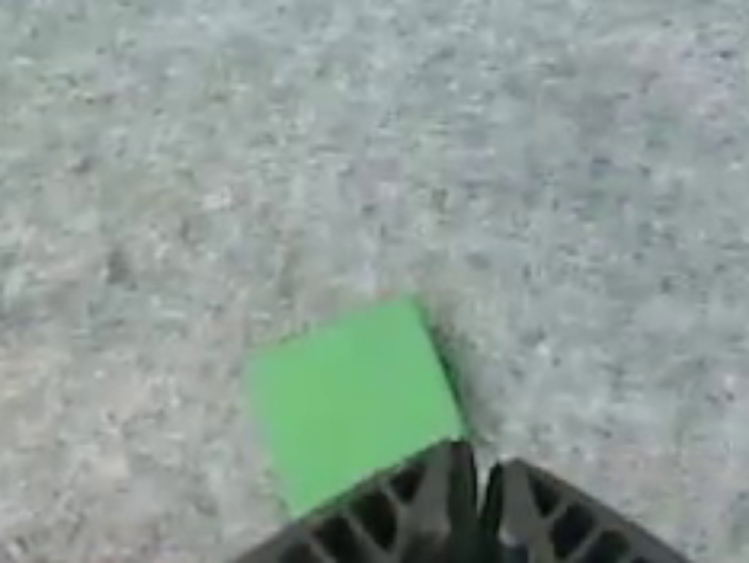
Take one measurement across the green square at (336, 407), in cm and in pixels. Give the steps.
True size ≈ 3.7 cm
Edge pixels: (263, 439), (443, 362)
Apparent size = √((443 - 263)² + (439 - 362)²) = 196 px
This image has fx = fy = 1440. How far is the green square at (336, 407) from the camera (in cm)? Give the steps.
Depth = focal length · true size / apparent size = 1440 · 3.7 / 196 = 27.2 cm
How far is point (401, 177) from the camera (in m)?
0.31
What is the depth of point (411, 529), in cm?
11.7
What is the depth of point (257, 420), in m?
0.29
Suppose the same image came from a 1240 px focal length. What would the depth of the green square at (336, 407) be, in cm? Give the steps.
Depth = focal length · true size / apparent size = 1240 · 3.7 / 196 = 23.4 cm
